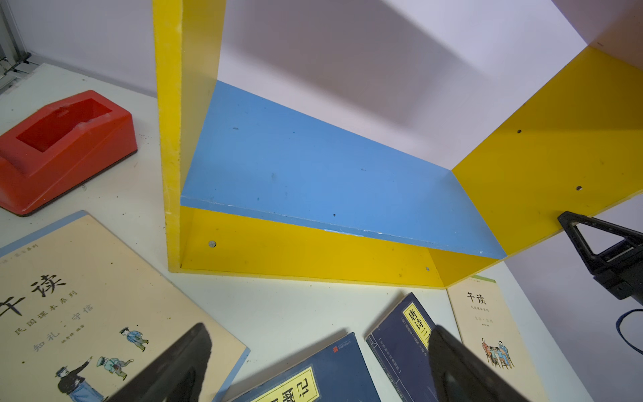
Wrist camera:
Comparing how far the cream book at pixel (87,313) and the spot at (439,388) are from the camera, the nearer is the spot at (439,388).
The cream book at pixel (87,313) and the spot at (76,118) are 0.22 m apart.
The 3D distance between the spot at (294,117) and the spot at (323,126) comes to 0.05 m.
The spot at (76,118) lies at roughly 0.28 m from the camera.
Compared with the spot at (232,98), the spot at (412,265) is farther from the lens by 0.18 m.
The estimated depth of the spot at (257,340) from the camera is 0.28 m.
